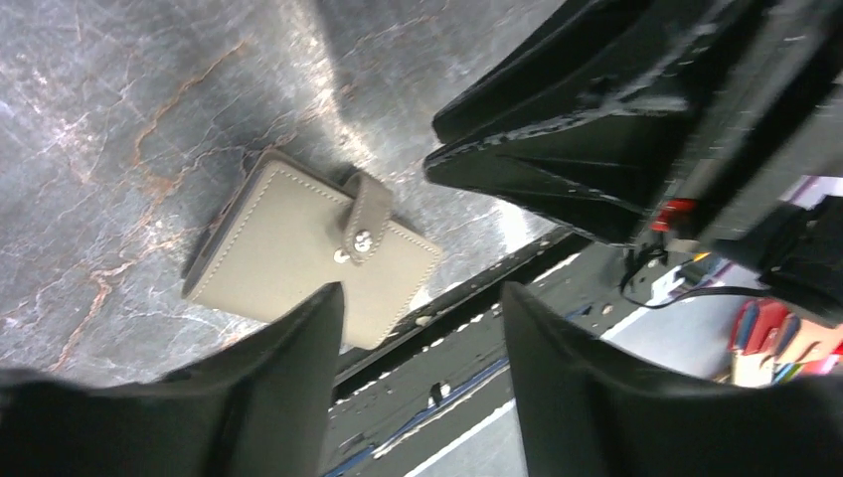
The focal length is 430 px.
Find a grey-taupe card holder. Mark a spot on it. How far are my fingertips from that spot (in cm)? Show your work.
Where the fingertips would meet: at (422, 293), depth ~ 14.9 cm
Grey-taupe card holder: at (308, 234), depth ~ 19.9 cm
Forward = object depth - fingertip depth = 19.9 - 14.9 = 5.0 cm
Right of the fingertips ~ -5.3 cm
Down from the fingertips ~ -2.1 cm
Total distance = sqrt(forward**2 + right**2 + down**2) = sqrt(5.0**2 + (-5.3)**2 + (-2.1)**2) = 7.6 cm
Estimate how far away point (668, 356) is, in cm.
49.7
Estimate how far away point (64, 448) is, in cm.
3.8
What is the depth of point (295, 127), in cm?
18.9
